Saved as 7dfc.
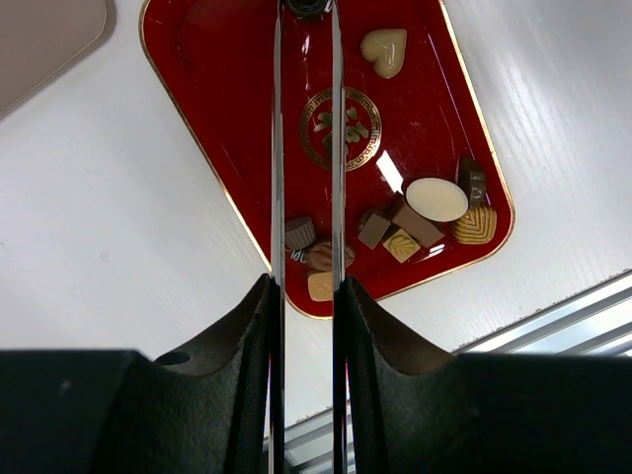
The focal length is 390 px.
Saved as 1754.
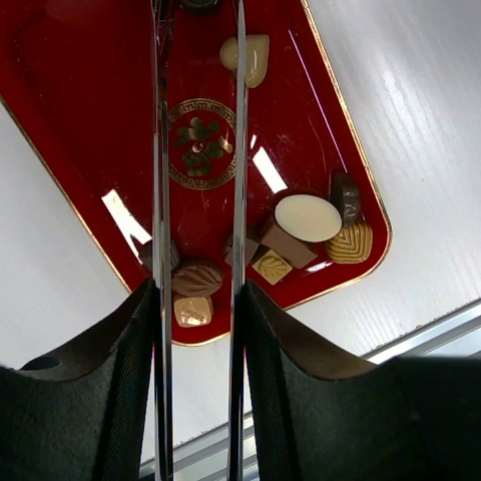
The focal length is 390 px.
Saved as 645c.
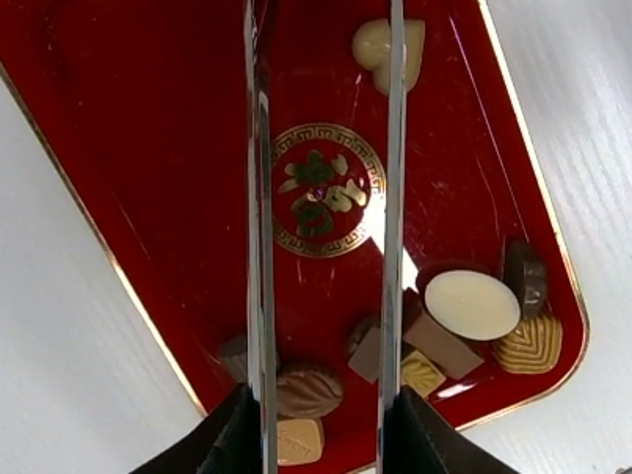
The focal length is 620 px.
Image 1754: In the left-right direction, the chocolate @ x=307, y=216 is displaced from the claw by 2.5 inches right.
